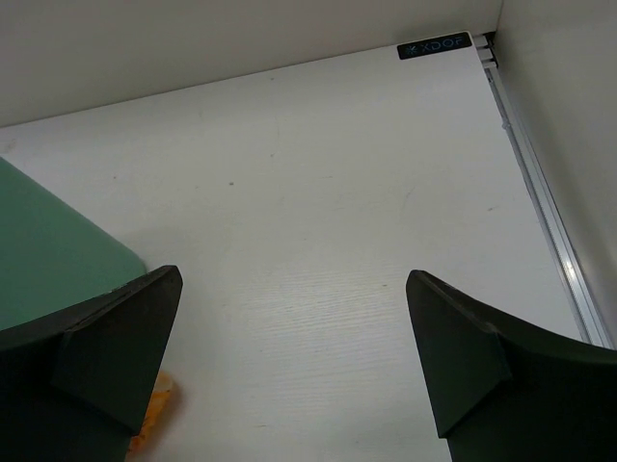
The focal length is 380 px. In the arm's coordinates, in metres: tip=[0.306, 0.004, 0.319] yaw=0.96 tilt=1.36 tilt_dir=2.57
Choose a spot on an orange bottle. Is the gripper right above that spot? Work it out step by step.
Orange bottle: at (154, 414)
Going straight down, the gripper lands at: (361, 374)
Error right in the picture: about -0.229 m
Error up in the picture: about -0.041 m
Picture right, in the arm's axes = (cos(yaw), sin(yaw)) = (cos(0.96), sin(0.96)) = (0.574, 0.819)
Picture up, in the arm's axes = (-sin(yaw), cos(yaw)) = (-0.819, 0.574)
Move = error right * picture right + error up * picture up = -0.229 * (0.574, 0.819) + (-0.041) * (-0.819, 0.574) = (-0.098, -0.211) m
Target = tip + move = (0.306, 0.004) + (-0.098, -0.211) = (0.208, -0.207) m
Distance to move = sqrt((-0.098)^2 + (-0.211)^2) = 0.233 m
Lined up (within 0.02 m)? 0.233 >= 0.02, so no
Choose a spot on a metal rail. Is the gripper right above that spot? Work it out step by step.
Metal rail: at (549, 221)
Going straight down, the gripper lands at: (361, 374)
Error right in the picture: about 0.242 m
Error up in the picture: about 0.174 m
Picture right, in the arm's axes = (cos(yaw), sin(yaw)) = (cos(0.96), sin(0.96)) = (0.574, 0.819)
Picture up, in the arm's axes = (-sin(yaw), cos(yaw)) = (-0.819, 0.574)
Move = error right * picture right + error up * picture up = 0.242 * (0.574, 0.819) + 0.174 * (-0.819, 0.574) = (-0.004, 0.298) m
Target = tip + move = (0.306, 0.004) + (-0.004, 0.298) = (0.302, 0.302) m
Distance to move = sqrt((-0.004)^2 + 0.298^2) = 0.298 m
Lined up (within 0.02 m)? 0.298 >= 0.02, so no
